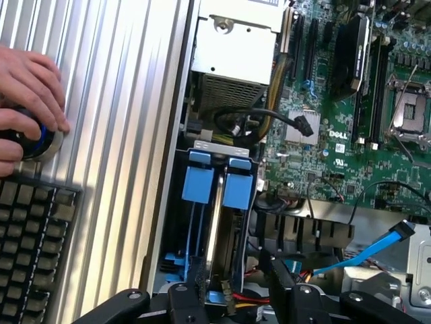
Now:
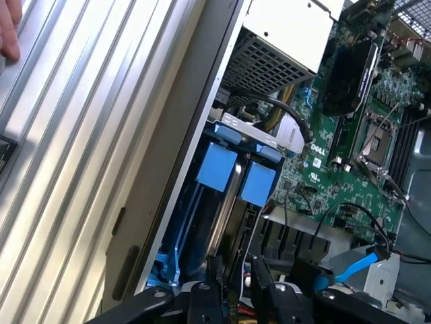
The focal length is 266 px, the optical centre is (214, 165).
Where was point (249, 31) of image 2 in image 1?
[198, 72]
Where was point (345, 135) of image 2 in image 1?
[363, 114]
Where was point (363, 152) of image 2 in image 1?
[395, 125]
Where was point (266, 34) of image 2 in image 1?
[213, 68]
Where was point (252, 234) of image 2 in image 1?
[246, 233]
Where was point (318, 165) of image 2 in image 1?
[342, 150]
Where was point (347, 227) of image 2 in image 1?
[392, 207]
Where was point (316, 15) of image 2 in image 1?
[257, 34]
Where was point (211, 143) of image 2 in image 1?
[188, 167]
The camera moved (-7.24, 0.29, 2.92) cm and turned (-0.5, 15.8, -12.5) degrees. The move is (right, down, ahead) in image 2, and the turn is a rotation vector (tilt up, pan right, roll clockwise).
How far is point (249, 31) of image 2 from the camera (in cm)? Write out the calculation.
In image 1: (198, 72)
Lens distortion: small
With the camera's turn undone = (198, 72) rotated by (0.5, -15.8, 12.5) degrees = (144, 56)
Disparity in x = 144 − 249 = -105 px
Pixels from centre = 144 − 214 = -70 px
Depth = (focal length × move right − pixels from centre × move ahead) ÷ disparity = (266 × (-7.24) − (-70) × 2.92) ÷ (-105) = (-1925.84 − (-204.4)) ÷ (-105) = -1721.44 ÷ (-105) = 16.4 cm
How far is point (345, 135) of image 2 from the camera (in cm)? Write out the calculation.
In image 1: (363, 114)
Lens distortion: small
With the camera's turn undone = (363, 114) rotated by (0.5, -15.8, 12.5) degrees = (285, 140)
Disparity in x = 285 − 345 = -60 px
Pixels from centre = 285 − 214 = 71 px
Depth = (focal length × move right − pixels from centre × move ahead) ÷ disparity = (266 × (-7.24) − 71 × 2.92) ÷ (-60) = (-1925.84 − 207.32) ÷ (-60) = -2133.16 ÷ (-60) = 35.6 cm
